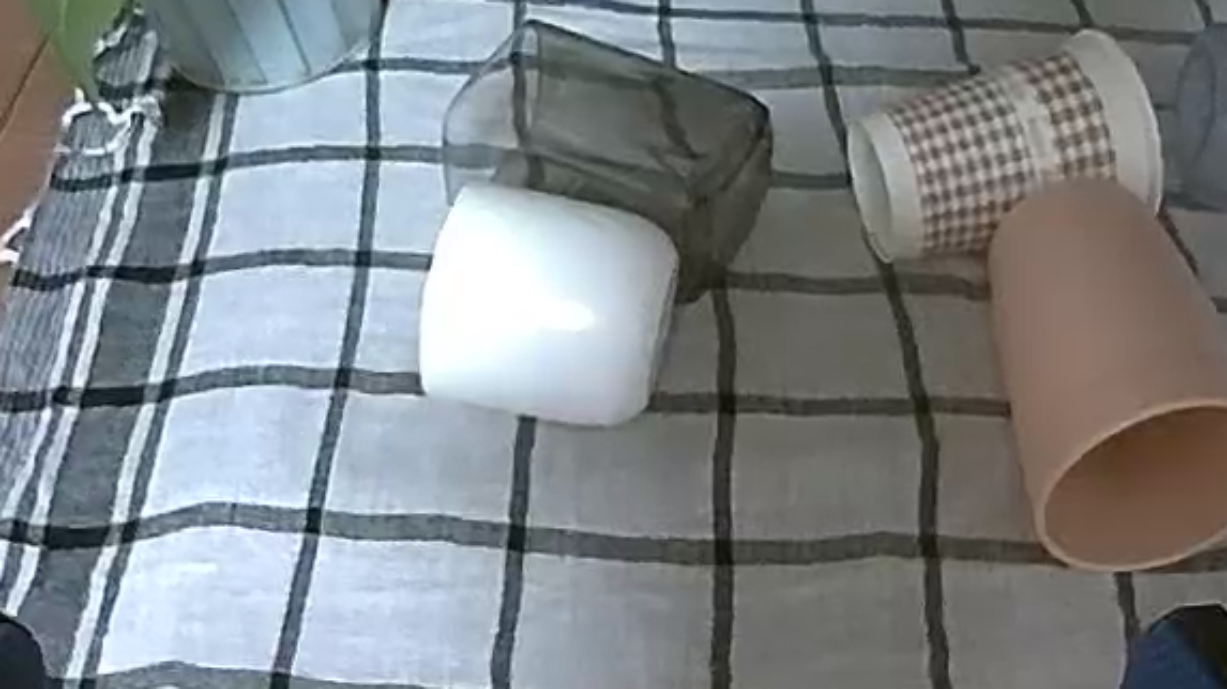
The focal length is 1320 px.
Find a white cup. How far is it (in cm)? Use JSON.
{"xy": [547, 302], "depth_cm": 36.3}
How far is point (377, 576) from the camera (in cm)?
36.6
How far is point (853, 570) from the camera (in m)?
0.36
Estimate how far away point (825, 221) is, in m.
0.46
